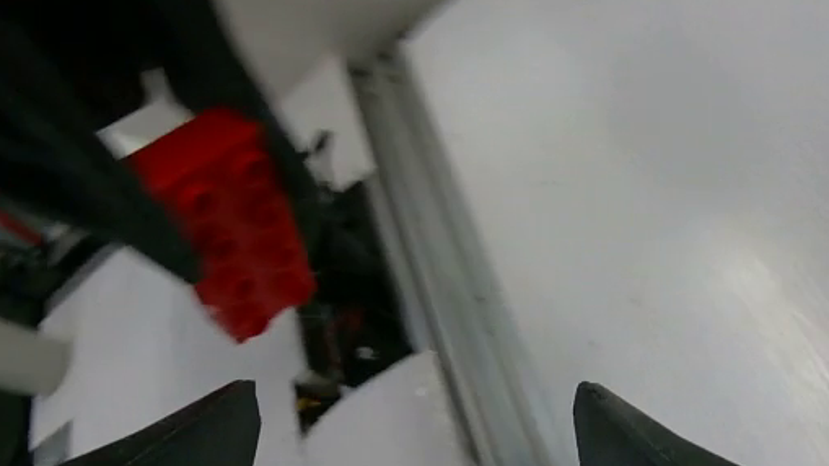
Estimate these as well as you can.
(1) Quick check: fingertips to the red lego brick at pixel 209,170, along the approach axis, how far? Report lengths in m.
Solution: That'd be 0.047 m.
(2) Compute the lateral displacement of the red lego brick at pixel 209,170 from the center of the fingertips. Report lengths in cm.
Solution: 5.2 cm left.
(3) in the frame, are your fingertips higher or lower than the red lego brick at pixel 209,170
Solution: In the frame, the fingertips appear lower than the red lego brick at pixel 209,170.
